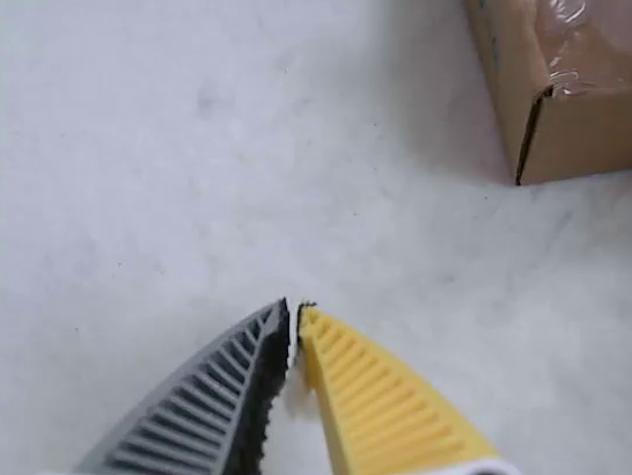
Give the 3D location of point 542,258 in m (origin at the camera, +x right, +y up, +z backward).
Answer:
(0.071, -0.007, -0.163)

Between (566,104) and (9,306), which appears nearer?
(566,104)

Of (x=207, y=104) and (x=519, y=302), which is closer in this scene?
(x=519, y=302)

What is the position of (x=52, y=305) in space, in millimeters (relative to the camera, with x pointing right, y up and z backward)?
(-100, -26, -200)

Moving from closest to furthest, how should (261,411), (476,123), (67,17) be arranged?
(261,411) → (476,123) → (67,17)

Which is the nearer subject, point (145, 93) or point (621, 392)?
point (621, 392)

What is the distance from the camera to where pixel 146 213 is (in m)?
0.206

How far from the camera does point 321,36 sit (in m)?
0.218

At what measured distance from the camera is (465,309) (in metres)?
0.163

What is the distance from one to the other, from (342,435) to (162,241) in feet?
0.418

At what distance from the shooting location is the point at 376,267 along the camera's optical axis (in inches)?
6.90

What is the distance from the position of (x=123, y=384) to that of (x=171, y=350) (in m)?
0.020

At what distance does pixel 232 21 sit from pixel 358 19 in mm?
58

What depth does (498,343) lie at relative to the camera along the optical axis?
157 millimetres

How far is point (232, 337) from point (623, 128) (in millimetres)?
121

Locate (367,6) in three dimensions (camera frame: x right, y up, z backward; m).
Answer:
(0.022, 0.097, -0.218)

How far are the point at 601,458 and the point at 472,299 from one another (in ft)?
0.175

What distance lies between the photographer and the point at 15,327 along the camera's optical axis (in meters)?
0.201

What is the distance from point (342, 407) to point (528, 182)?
0.358 ft

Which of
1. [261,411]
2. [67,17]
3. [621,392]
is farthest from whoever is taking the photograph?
[67,17]

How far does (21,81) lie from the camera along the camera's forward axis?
25.3cm

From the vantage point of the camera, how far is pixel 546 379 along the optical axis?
0.494 ft

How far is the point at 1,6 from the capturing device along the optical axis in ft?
0.921
